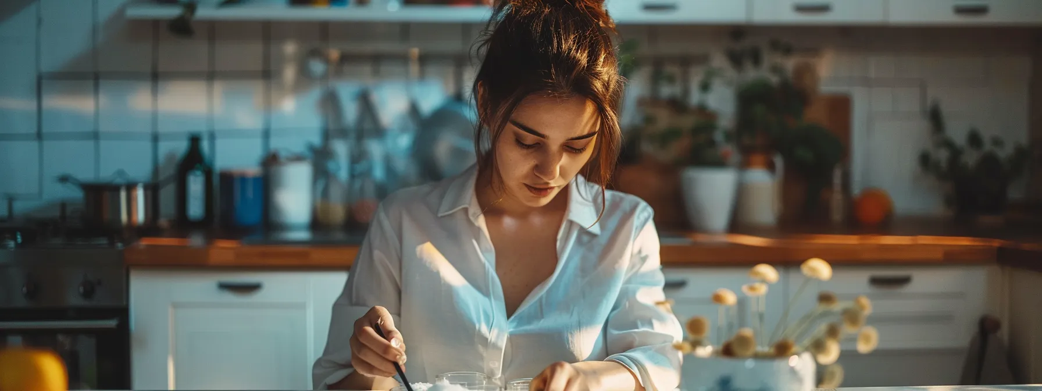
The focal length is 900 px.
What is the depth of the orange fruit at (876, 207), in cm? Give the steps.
Edges: (853, 207), (893, 207)
Actual span ≈ 12.8 cm
Apparent span = 893 - 853 = 40 px
Depth = focal length × actual span / apparent span = 900 × 12.8 / 40 = 288.0 cm
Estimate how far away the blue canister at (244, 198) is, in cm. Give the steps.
Edges: (241, 169), (241, 228)
Actual span ≈ 17.7 cm
Apparent span = 228 - 169 = 59 px
Depth = focal length × actual span / apparent span = 900 × 17.7 / 59 = 270.0 cm
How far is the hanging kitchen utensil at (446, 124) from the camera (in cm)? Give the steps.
Edges: (456, 58), (456, 174)
Actual span ≈ 36.4 cm
Apparent span = 174 - 58 = 116 px
Depth = focal length × actual span / apparent span = 900 × 36.4 / 116 = 282.4 cm
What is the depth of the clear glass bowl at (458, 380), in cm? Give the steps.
Edges: (435, 378), (488, 379)
Actual span ≈ 5.8 cm
Apparent span = √((488 - 435)² + (379 - 378)²) = 53 px
Depth = focal length × actual span / apparent span = 900 × 5.8 / 53 = 98.5 cm
